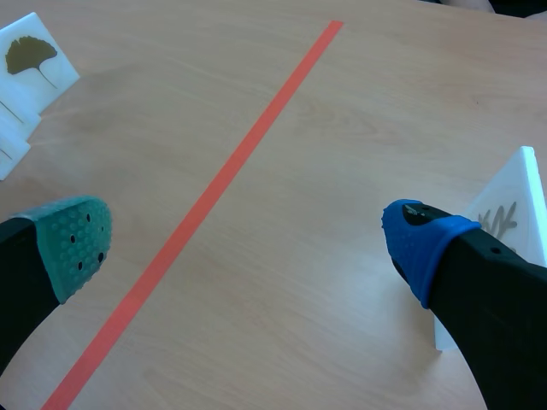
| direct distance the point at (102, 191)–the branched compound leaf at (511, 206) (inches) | 15.5 |
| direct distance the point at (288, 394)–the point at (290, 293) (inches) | 3.3 |
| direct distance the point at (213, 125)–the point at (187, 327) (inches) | 9.7 |
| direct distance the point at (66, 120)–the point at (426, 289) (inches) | 20.2 |
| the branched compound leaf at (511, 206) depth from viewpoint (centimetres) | 18.3 |
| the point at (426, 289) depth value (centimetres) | 9.4 |
